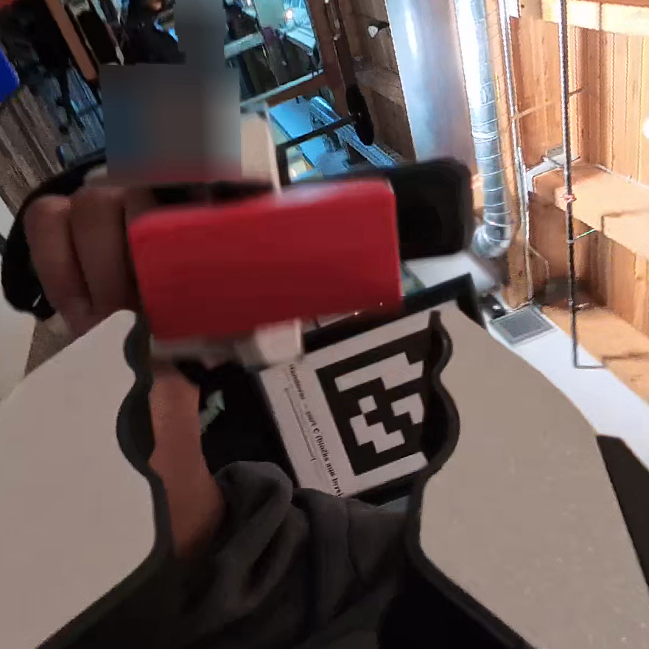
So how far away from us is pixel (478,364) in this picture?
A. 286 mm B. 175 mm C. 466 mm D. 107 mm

D

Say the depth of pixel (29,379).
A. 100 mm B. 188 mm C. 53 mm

A

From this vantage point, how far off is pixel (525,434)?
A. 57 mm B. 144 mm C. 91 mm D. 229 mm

C

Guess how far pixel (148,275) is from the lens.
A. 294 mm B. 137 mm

B

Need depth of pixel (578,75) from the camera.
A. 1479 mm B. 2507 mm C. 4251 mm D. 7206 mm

C

